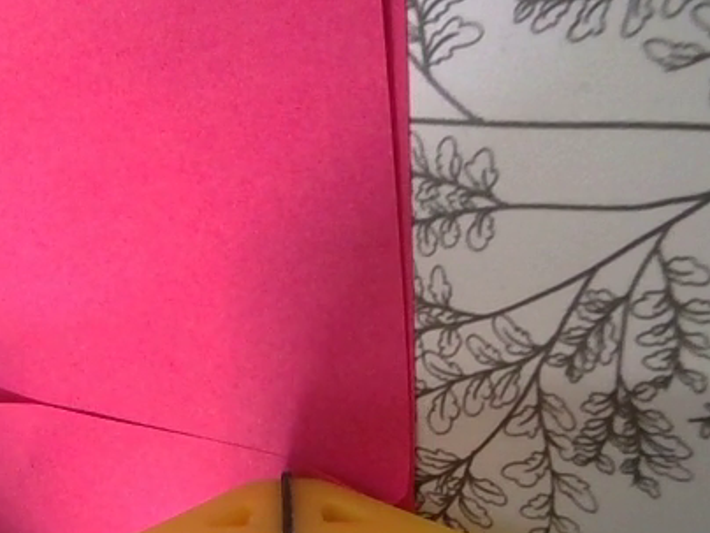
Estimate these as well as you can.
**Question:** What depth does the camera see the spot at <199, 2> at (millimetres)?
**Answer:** ~78 mm

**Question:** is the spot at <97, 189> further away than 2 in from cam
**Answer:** yes

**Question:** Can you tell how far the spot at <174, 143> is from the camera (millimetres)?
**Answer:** ~86 mm

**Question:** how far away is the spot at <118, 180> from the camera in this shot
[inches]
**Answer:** ~3.6 in

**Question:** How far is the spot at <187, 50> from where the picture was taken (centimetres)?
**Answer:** ~8.0 cm

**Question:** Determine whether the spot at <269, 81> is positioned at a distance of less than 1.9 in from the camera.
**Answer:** no

